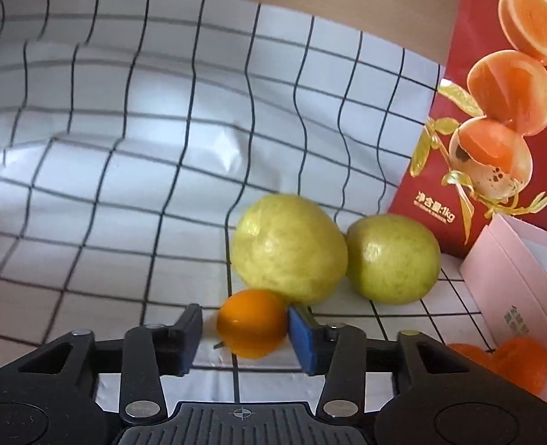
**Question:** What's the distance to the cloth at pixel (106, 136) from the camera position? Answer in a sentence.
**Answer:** From the viewpoint of this photo, the cloth at pixel (106, 136) is 21.2 centimeters away.

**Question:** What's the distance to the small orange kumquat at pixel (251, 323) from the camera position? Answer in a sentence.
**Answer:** From the viewpoint of this photo, the small orange kumquat at pixel (251, 323) is 14.3 centimeters away.

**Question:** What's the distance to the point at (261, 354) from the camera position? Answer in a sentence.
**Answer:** From the viewpoint of this photo, the point at (261, 354) is 14.7 centimeters away.

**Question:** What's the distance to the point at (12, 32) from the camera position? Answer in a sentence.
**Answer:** From the viewpoint of this photo, the point at (12, 32) is 19.2 centimeters away.

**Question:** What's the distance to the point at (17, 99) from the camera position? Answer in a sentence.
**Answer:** From the viewpoint of this photo, the point at (17, 99) is 19.5 centimeters away.

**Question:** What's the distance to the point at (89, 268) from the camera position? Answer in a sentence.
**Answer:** From the viewpoint of this photo, the point at (89, 268) is 17.4 centimeters away.

